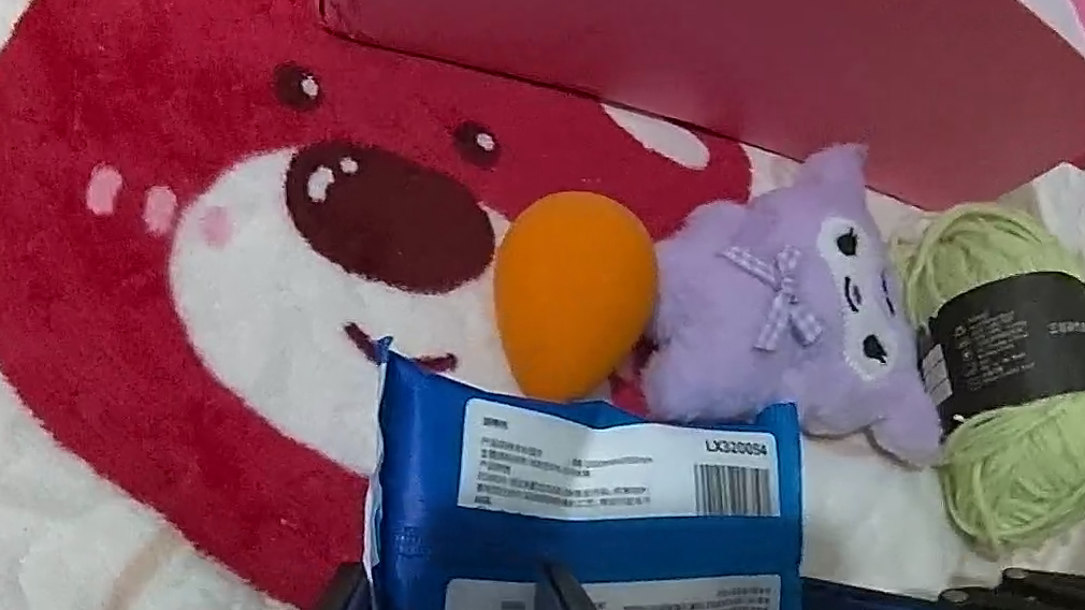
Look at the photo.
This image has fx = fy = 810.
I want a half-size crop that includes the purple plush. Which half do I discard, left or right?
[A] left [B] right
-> [A]
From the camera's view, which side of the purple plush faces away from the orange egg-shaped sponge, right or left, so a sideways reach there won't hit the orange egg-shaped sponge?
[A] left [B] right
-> [B]
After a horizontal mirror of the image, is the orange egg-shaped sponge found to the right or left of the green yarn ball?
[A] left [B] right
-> [B]
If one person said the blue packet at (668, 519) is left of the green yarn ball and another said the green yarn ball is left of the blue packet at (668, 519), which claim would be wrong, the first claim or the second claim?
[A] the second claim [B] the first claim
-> [A]
